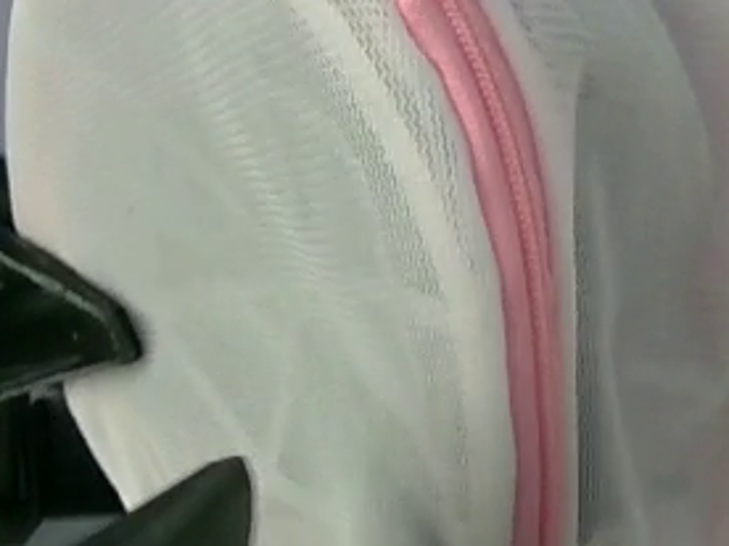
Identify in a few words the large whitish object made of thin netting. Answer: A zippered mesh bag
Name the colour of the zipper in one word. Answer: Pink
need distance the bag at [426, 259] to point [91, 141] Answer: Straight line: 10.0 cm.
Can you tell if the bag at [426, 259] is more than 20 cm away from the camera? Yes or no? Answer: no
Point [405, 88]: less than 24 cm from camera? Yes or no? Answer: yes
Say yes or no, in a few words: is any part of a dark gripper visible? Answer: Yes, at the left edge
